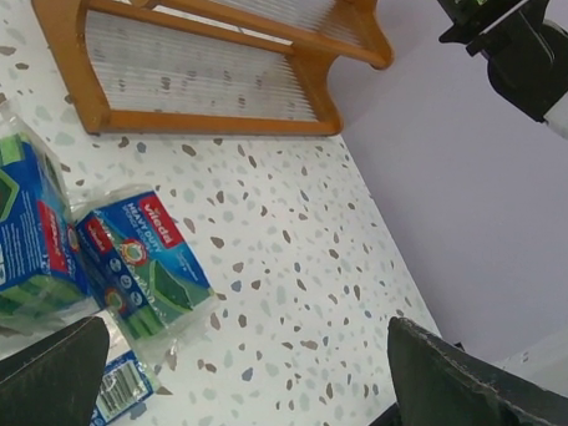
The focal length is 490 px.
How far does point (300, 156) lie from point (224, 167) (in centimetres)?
18.7

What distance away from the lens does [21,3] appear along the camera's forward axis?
533 millimetres

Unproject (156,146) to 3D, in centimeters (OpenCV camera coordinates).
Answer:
(-15.1, -7.8, 57.5)

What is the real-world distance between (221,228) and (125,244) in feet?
0.64

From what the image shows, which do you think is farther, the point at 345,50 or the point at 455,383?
the point at 345,50

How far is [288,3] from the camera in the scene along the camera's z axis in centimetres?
65.8

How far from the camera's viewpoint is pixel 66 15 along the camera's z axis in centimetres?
50.4

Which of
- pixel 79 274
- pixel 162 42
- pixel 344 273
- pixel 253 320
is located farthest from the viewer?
pixel 344 273

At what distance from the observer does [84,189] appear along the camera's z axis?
1.551ft

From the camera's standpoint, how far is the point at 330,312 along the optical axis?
0.66 meters

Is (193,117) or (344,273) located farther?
(344,273)

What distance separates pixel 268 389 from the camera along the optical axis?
51.6 centimetres

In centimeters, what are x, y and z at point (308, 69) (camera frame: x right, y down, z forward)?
(4.3, -25.9, 89.9)

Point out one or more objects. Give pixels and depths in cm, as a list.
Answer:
- shelf (203, 67): 72.0 cm
- blue-green packs (4, 236): 31.9 cm

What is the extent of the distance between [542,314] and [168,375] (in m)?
0.63

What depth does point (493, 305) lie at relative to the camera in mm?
829

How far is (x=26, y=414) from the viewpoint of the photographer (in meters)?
0.09

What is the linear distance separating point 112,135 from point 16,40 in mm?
132
